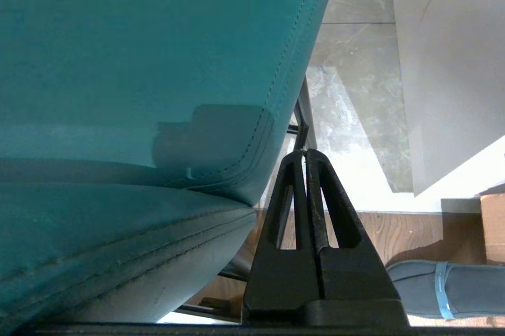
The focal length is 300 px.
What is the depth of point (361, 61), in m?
0.862
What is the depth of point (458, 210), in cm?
70.8
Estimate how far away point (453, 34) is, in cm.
55.6
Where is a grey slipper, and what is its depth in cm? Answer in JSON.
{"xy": [448, 290], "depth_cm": 56.6}
